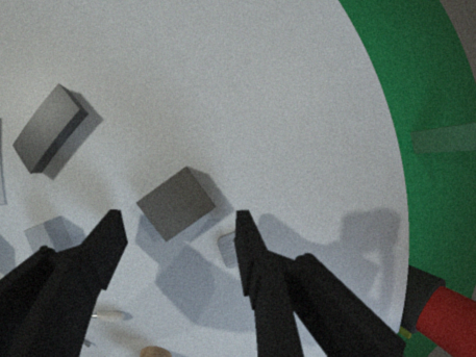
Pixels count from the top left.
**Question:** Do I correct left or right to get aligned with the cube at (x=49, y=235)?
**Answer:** Looks like left.

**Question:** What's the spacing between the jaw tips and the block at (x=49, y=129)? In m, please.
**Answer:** 0.102 metres from the fingertips.

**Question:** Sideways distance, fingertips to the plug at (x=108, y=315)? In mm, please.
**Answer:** I'd say 56 millimetres to the left.

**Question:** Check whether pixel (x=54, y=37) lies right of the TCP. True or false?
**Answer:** False

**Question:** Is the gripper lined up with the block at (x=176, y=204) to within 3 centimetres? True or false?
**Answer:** True

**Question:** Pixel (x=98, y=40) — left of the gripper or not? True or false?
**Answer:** True

